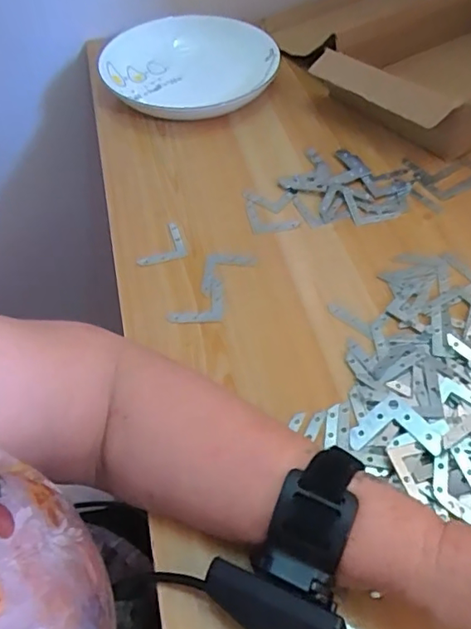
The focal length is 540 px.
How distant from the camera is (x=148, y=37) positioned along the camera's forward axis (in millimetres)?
696

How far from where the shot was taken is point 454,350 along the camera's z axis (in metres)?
0.389

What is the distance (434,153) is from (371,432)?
31.0 centimetres

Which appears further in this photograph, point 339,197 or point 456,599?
point 339,197

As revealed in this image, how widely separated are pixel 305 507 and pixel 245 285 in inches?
8.04

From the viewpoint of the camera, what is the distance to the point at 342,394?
377 millimetres

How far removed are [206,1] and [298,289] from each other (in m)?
0.518

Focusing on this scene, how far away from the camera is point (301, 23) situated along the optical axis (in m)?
0.765

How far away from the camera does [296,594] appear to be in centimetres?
26.8

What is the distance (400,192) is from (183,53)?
0.339 metres

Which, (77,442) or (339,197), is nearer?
(77,442)

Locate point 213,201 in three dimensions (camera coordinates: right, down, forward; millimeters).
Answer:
(-21, -106, 503)

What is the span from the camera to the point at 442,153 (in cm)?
52.8

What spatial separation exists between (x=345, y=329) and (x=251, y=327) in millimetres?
70

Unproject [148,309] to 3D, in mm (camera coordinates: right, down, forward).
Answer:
(-68, -5, 421)

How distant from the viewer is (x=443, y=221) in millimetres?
485

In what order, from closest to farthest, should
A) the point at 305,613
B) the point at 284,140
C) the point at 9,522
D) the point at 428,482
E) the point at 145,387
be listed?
the point at 9,522
the point at 305,613
the point at 145,387
the point at 428,482
the point at 284,140

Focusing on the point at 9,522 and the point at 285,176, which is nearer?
the point at 9,522

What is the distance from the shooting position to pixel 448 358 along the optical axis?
38.8 cm

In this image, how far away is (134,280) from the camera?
0.437 meters

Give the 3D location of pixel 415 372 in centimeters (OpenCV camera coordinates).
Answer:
(12.4, 3.9, 38.3)

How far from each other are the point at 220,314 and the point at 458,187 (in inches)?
10.78

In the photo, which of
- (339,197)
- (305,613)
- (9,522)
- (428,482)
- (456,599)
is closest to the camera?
(9,522)
